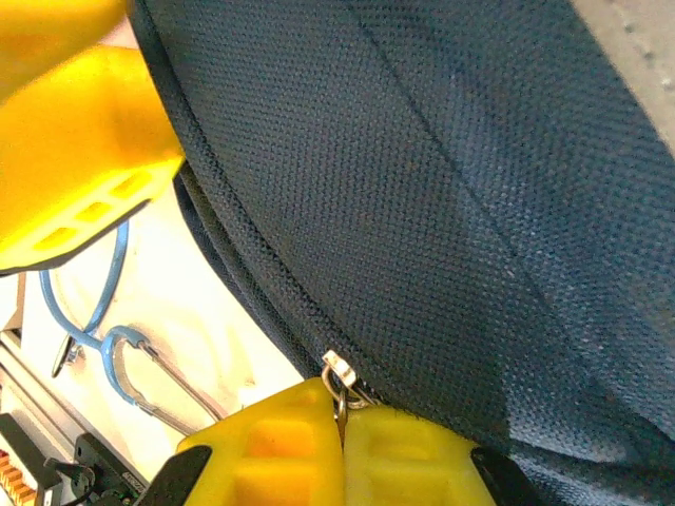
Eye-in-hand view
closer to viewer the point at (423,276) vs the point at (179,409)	point at (423,276)
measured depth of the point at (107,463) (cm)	37.8
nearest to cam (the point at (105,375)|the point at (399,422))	point at (399,422)
